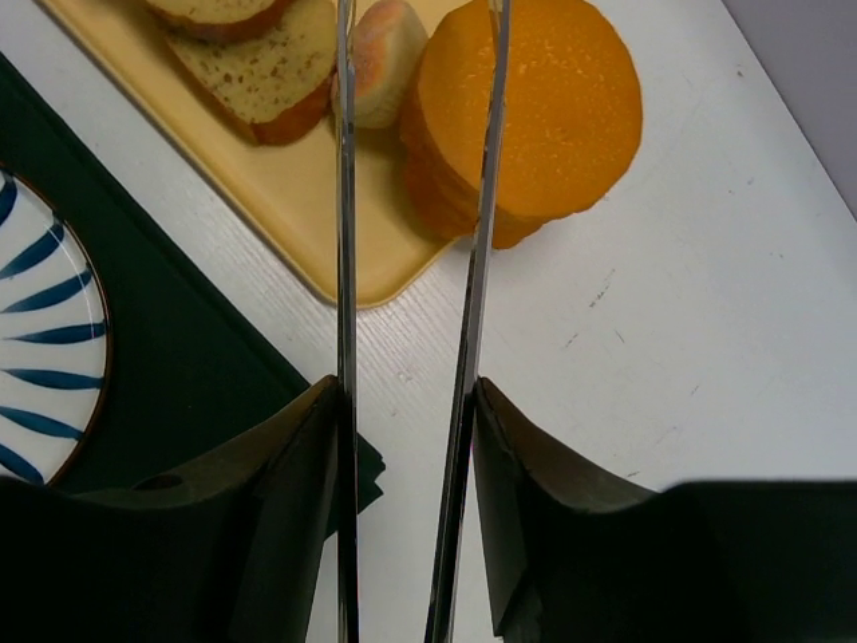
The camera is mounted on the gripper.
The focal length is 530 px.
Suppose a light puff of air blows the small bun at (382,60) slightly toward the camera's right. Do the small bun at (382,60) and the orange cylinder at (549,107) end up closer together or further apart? Closer together
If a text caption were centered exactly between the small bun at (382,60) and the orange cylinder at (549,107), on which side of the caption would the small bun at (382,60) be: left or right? Left
